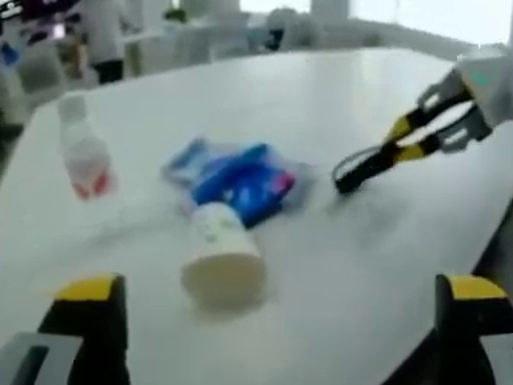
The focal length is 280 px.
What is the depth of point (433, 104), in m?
0.282
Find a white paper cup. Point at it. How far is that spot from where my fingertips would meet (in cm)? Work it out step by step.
Where the fingertips would meet: at (271, 270), depth: about 12.4 cm
White paper cup: at (225, 268), depth: about 23.2 cm
Forward = object depth - fingertip depth = 23.2 - 12.4 = 10.8 cm
Right of the fingertips: about -4.2 cm
Down from the fingertips: about 4.3 cm
Straight-line distance = sqrt(forward^2 + right^2 + down^2) = sqrt(10.8^2 + (-4.2)^2 + 4.3^2) = 12.4 cm
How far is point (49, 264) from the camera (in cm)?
24.5
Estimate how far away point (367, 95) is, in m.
0.796
